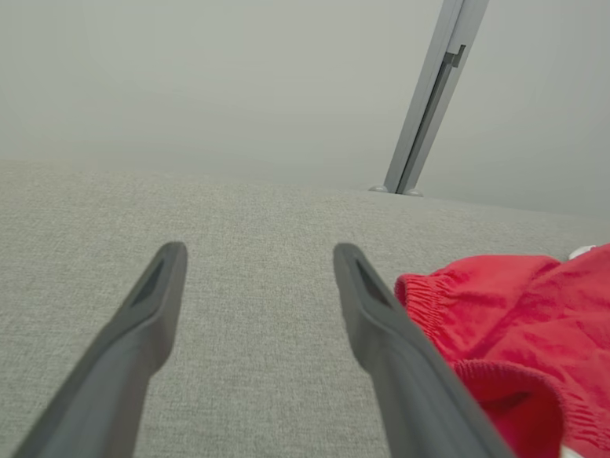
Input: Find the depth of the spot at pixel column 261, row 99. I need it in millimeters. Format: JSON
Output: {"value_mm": 636}
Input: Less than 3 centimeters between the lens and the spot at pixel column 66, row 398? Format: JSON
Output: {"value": false}
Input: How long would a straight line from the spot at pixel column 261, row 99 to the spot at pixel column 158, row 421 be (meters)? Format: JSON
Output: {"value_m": 0.555}
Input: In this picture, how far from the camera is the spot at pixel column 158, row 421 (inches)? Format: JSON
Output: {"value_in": 6.9}
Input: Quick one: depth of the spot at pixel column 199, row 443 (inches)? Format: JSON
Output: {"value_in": 6.7}
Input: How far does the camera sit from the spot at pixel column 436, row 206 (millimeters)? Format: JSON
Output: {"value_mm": 426}
